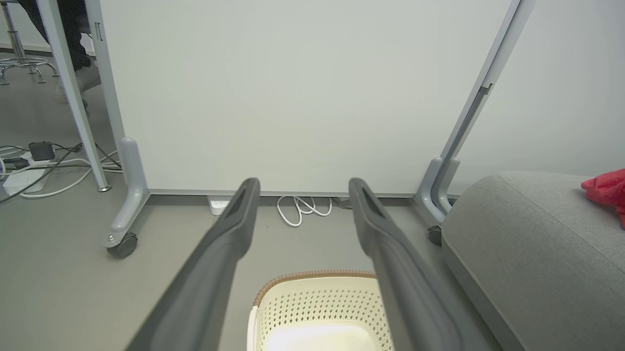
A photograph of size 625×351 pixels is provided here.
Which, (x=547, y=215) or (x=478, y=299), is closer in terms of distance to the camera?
(x=547, y=215)

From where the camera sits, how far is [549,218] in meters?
0.42

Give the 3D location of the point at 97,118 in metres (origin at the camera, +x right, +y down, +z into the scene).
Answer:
(-0.998, -0.232, 1.080)

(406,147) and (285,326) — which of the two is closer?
(285,326)

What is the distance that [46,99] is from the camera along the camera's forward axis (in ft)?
3.70

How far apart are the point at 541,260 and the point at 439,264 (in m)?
0.34

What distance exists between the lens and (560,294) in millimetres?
368

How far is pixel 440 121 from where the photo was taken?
73.8 cm

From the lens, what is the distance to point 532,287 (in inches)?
16.26

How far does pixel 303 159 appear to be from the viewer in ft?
2.40

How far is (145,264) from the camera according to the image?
576 mm

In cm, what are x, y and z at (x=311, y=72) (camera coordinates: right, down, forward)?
(0.1, -24.1, 59.9)

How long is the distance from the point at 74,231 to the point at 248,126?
21.89 inches

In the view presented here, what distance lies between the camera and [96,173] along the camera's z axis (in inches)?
29.39

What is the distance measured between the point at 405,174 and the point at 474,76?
14.19 inches

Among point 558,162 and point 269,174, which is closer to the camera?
point 269,174

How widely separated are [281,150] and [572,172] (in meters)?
1.23
